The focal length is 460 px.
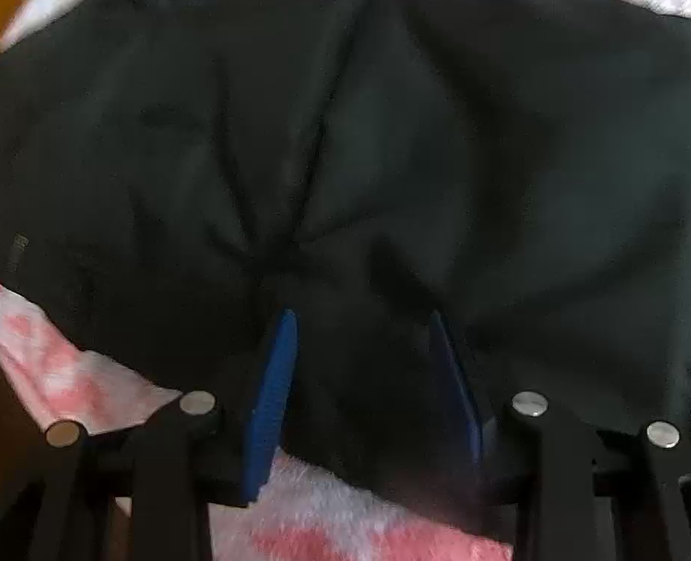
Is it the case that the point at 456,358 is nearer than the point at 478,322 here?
Yes

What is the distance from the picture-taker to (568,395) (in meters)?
0.128

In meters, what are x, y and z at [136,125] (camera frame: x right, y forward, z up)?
(-0.112, 0.215, 0.078)

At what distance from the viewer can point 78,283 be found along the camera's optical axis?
212 mm

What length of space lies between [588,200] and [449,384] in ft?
0.256

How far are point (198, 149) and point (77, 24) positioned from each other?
206 millimetres

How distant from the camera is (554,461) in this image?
0.218 feet

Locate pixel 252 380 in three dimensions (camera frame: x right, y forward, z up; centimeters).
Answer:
(-2.0, 9.6, -2.2)

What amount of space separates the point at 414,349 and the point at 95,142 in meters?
0.206

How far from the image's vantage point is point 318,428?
0.160 metres

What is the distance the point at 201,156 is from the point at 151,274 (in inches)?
2.32

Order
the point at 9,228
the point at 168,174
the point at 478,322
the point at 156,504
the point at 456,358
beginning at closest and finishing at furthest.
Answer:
the point at 156,504, the point at 456,358, the point at 478,322, the point at 168,174, the point at 9,228

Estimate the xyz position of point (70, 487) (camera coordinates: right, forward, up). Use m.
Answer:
(-0.046, 0.061, -0.037)

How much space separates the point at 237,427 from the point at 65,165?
0.227 meters

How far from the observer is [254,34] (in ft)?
0.633

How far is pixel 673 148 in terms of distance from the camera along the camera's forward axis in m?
0.121

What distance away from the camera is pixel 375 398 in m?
0.153

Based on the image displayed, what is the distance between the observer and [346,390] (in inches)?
6.20

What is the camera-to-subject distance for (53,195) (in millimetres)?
229

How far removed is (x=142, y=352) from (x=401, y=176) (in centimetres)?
14.0

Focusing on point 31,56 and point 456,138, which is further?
point 31,56

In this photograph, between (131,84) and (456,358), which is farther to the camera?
(131,84)

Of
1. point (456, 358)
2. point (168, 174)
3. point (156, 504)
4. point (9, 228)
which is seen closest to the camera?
point (156, 504)
